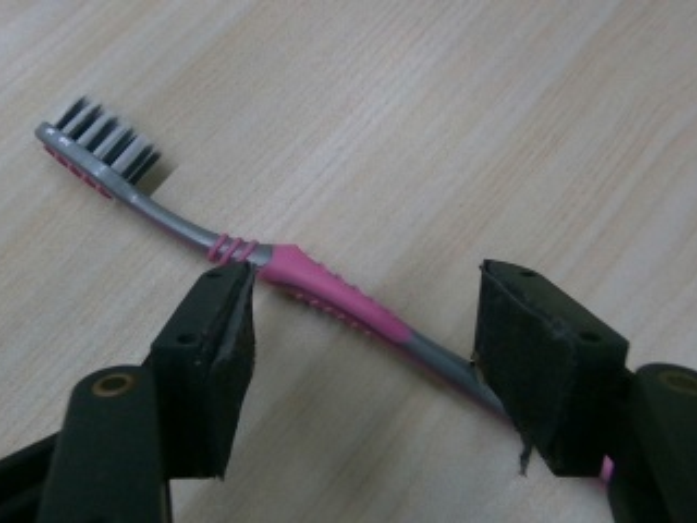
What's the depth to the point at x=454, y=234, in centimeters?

12.5 cm

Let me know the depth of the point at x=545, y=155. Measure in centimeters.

13.0 cm

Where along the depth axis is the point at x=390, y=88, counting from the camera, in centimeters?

13.2 cm

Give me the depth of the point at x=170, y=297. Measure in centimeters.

11.8 cm

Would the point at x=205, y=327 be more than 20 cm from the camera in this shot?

No

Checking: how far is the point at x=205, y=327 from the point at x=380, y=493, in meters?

0.068 m

